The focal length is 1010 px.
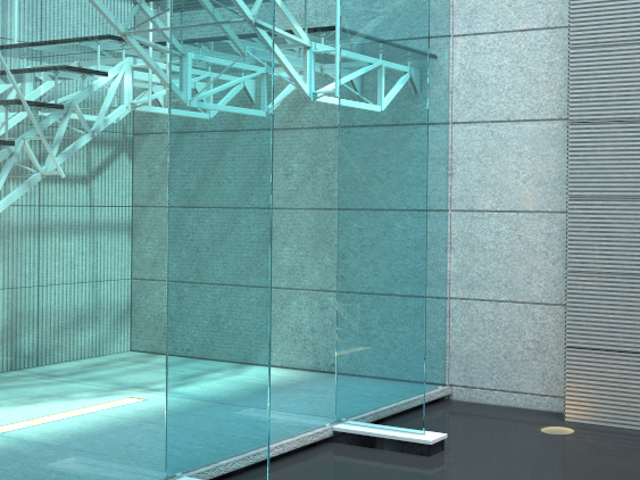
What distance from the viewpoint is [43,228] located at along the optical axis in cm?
266

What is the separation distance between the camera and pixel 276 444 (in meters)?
3.53

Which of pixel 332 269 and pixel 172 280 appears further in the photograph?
pixel 332 269

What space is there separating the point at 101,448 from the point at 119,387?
17 cm

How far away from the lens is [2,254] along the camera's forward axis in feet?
8.40

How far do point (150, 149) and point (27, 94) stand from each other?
46cm

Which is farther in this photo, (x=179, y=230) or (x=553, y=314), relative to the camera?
(x=553, y=314)

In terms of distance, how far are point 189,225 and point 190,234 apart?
0.03 metres

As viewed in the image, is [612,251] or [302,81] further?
[612,251]

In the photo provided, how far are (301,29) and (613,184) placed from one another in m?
1.42

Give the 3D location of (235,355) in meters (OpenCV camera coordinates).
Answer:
(-0.24, 0.33, 2.92)

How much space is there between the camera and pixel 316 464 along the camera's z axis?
349 cm

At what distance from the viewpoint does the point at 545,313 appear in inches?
172

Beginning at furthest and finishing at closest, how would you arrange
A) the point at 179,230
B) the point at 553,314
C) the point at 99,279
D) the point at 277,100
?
the point at 553,314 > the point at 277,100 > the point at 179,230 > the point at 99,279

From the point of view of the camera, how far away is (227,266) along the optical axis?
2930mm

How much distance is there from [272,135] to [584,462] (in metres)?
1.64

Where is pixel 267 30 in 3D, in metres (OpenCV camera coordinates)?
(-0.15, -0.59, 2.83)

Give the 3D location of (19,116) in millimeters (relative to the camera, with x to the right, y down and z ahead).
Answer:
(-754, -312, 2587)

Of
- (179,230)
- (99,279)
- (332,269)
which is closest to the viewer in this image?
(99,279)

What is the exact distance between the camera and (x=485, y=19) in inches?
177

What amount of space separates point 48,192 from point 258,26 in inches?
29.1

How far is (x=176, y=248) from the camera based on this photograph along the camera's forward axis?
3036mm

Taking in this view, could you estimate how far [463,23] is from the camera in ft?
15.0
